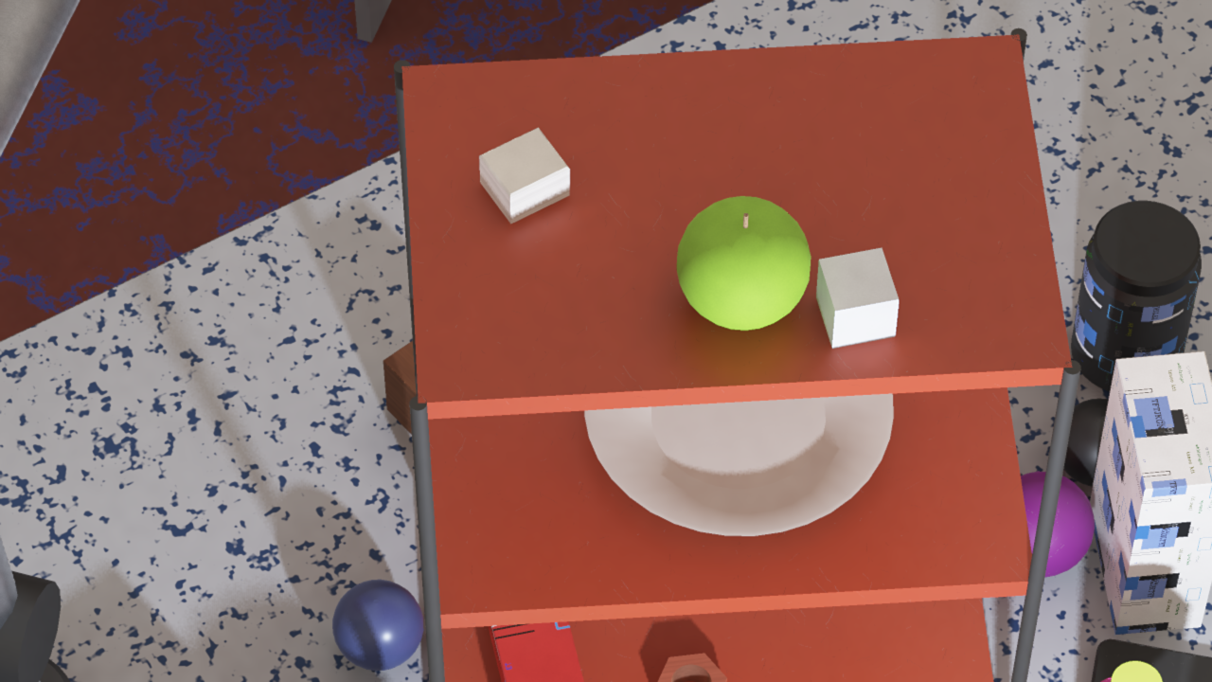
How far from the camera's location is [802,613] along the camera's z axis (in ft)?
8.30

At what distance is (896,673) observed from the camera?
2.50m

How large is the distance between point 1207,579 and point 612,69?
54.2 centimetres

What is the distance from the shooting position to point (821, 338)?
2.12m

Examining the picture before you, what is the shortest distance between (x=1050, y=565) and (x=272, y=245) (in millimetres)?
574

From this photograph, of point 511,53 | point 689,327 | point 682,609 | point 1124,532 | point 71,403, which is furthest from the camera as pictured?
point 511,53

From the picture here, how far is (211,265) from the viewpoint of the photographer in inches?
106.32

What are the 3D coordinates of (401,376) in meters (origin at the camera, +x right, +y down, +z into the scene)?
(-0.131, 0.023, 2.580)

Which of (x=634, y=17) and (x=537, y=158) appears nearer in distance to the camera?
(x=537, y=158)

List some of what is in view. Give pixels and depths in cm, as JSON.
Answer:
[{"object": "cube", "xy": [857, 297], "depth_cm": 209.8}, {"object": "jar", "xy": [1135, 288], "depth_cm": 254.2}]

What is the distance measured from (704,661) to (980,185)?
438mm

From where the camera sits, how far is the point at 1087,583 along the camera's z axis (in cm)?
256.0

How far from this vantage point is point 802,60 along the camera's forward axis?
2.23 meters

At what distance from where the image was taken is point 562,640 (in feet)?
8.16

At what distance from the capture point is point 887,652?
8.245ft

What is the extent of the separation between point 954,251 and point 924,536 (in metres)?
0.22

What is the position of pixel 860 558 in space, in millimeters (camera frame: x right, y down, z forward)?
(145, 124, 2300)

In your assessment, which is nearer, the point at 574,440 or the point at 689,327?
the point at 689,327
